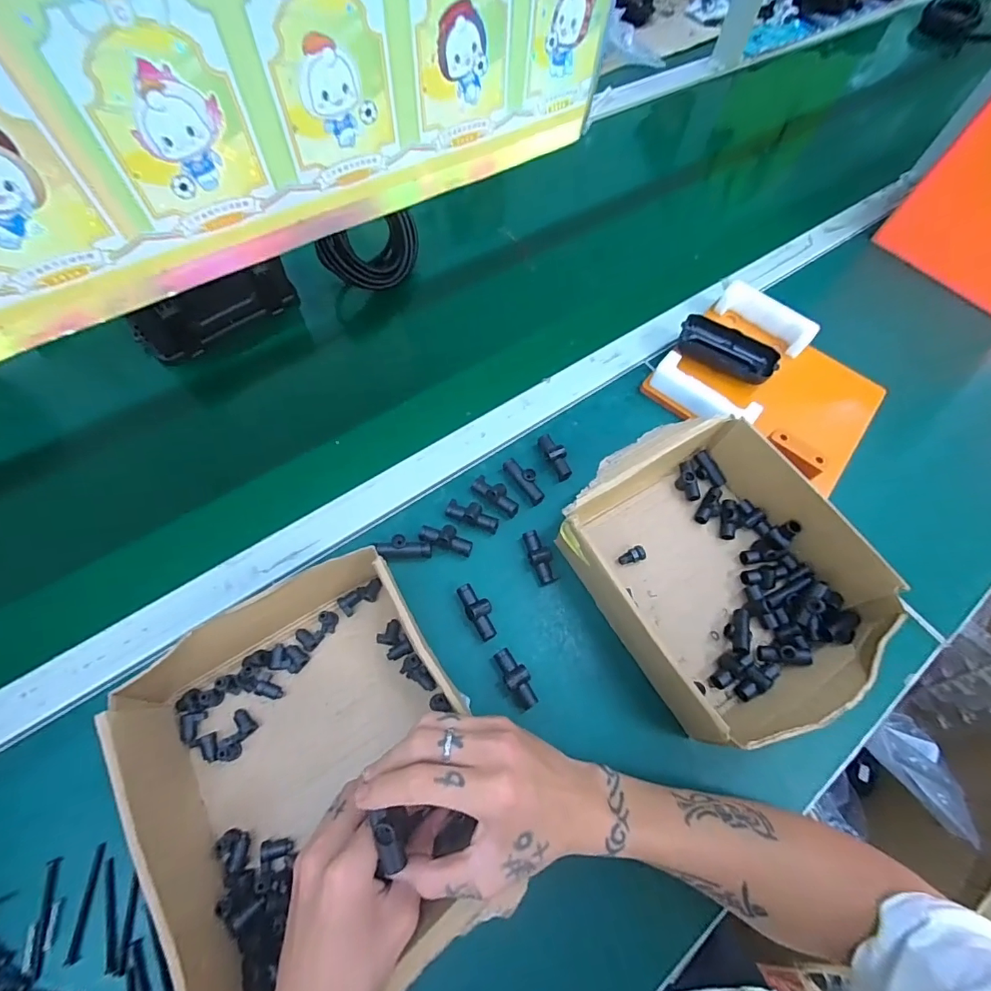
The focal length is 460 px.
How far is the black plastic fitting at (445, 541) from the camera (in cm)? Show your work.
Opposite edges: (419, 530), (472, 545)
Physical size ~ 5.1 cm
Size in pixels = sqrt((472 - 419)**2 + (545 - 530)**2) = 55 px
Distance = focal length * physical size / size in pixels = 460 * 5.1 / 55 = 42.7 cm
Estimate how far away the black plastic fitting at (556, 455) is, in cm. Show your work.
Opposite edges: (542, 434), (570, 477)
Physical size ~ 5.1 cm
Size in pixels = sqrt((570 - 542)**2 + (477 - 434)**2) = 51 px
Distance = focal length * physical size / size in pixels = 460 * 5.1 / 51 = 46.0 cm
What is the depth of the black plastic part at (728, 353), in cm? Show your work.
Opposite edges: (680, 328), (776, 369)
Physical size ~ 12.1 cm
Size in pixels = sqrt((776 - 680)**2 + (369 - 328)**2) = 104 px
Distance = focal length * physical size / size in pixels = 460 * 12.1 / 104 = 53.5 cm
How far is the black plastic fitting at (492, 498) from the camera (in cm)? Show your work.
Opposite edges: (475, 479), (518, 513)
Physical size ~ 5.3 cm
Size in pixels = sqrt((518 - 475)**2 + (513 - 479)**2) = 55 px
Distance = focal length * physical size / size in pixels = 460 * 5.3 / 55 = 44.3 cm
